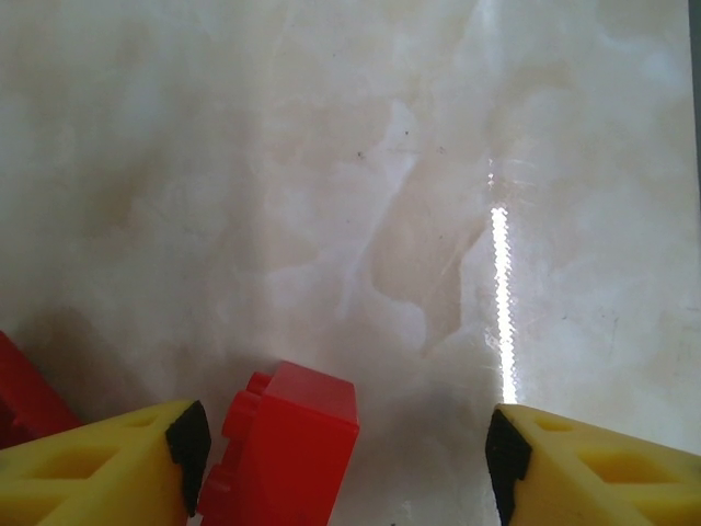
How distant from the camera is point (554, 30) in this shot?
11.2 centimetres

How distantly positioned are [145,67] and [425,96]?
0.07 metres

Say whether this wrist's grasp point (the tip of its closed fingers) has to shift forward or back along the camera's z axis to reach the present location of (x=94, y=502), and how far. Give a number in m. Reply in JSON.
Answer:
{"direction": "back", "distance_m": 0.037}

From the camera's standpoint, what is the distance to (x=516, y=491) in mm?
82

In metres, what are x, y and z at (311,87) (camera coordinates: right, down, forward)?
(-0.008, -0.046, 0.111)

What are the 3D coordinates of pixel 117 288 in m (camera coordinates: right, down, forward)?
(-0.058, 0.006, 0.110)

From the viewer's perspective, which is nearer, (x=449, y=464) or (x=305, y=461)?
(x=305, y=461)

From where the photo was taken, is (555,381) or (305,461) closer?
(305,461)

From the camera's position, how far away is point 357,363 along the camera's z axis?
0.11 metres

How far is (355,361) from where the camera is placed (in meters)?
0.11

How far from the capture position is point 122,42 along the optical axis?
0.361ft

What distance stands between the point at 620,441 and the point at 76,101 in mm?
142

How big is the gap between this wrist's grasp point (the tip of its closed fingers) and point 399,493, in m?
0.03

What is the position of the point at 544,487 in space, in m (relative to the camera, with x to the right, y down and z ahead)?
(0.034, 0.037, 0.071)

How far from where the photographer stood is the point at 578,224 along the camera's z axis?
0.11 metres

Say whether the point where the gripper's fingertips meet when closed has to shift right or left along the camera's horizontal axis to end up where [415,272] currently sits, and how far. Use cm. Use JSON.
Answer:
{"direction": "right", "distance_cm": 1.8}

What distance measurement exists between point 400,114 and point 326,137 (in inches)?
0.78

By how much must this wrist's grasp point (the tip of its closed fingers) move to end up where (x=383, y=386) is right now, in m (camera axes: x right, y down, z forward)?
(0.010, -0.004, 0.017)

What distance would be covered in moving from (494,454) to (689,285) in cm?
7.1

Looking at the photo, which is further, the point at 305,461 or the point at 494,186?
the point at 494,186

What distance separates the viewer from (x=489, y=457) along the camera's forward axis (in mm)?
97

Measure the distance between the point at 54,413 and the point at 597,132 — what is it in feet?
0.50

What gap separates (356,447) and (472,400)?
0.106ft

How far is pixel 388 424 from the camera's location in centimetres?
11.1

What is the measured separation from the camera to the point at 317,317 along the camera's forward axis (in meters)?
0.11
